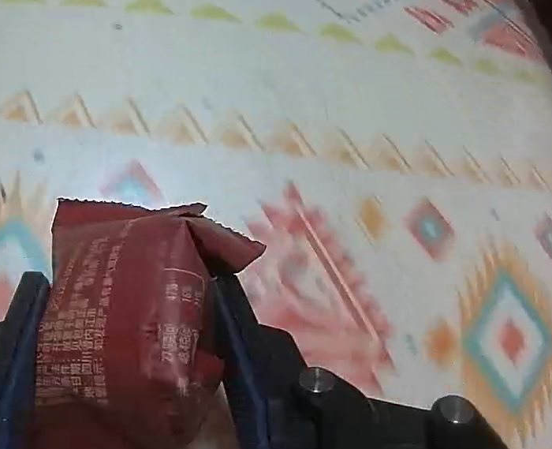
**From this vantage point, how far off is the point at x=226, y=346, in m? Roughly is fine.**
The point at x=226, y=346 sits about 0.09 m away.

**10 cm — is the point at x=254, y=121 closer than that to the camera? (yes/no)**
no

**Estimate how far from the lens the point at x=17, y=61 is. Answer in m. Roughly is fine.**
The camera is 0.17 m from the point at x=17, y=61.

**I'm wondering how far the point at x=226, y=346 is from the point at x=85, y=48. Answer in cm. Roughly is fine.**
15 cm

